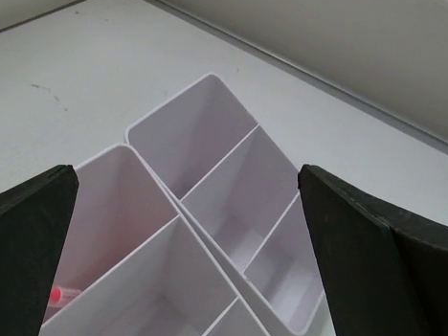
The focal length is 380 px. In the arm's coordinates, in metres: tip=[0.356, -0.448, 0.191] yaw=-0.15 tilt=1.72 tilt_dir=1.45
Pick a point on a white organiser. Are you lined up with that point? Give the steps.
White organiser: pixel (223, 169)
Where the gripper would land if lowered straight down: (154, 333)
Error right in the image ~ 0.033 m
Error up in the image ~ 0.073 m
Image right, in the arm's axes = (cos(yaw), sin(yaw)) = (cos(-0.15), sin(-0.15)) = (0.989, -0.149)
Image up, in the arm's axes = (-sin(yaw), cos(yaw)) = (0.149, 0.989)
Move = error right * image right + error up * image up = 0.033 * (0.989, -0.149) + 0.073 * (0.149, 0.989) = (0.044, 0.067) m
New position = tip + move = (0.356, -0.448) + (0.044, 0.067) = (0.400, -0.381) m
Length of the move = sqrt(0.044**2 + 0.067**2) = 0.080 m
Lined up (within 0.02 m)? 0.080 >= 0.02, so no
